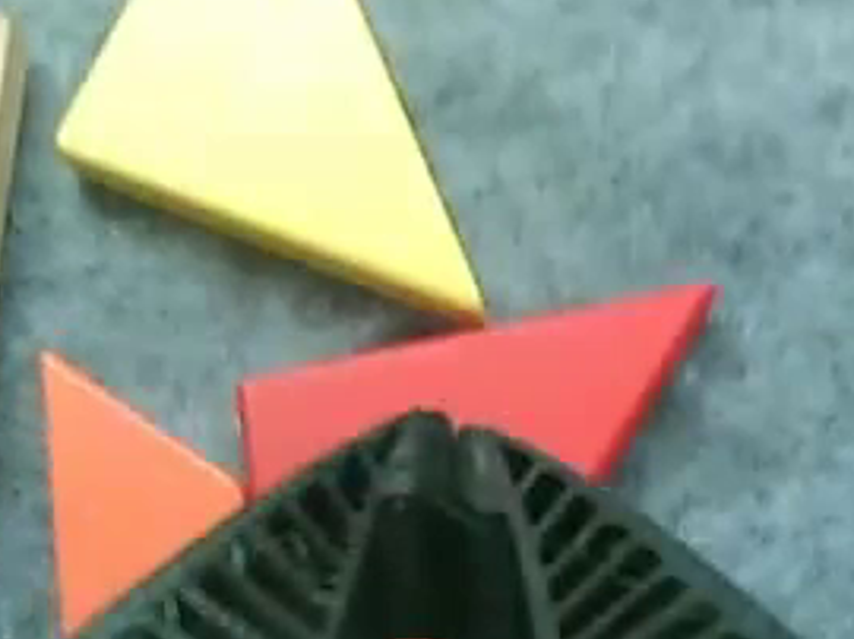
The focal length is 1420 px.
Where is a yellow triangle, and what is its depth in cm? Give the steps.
Position in the image: (238, 105)
Edges: (122, 189), (390, 76)
Span in the image = √((390 − 122)² + (189 − 76)²) = 291 px
Real span ≈ 4.1 cm
Distance = focal length × real span ÷ span in the image = 1420 × 4.1 ÷ 291 = 20.0 cm
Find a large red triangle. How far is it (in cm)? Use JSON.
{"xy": [567, 381], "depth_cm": 18.9}
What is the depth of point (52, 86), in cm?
21.3
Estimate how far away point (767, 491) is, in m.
0.194
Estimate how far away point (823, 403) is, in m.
0.199
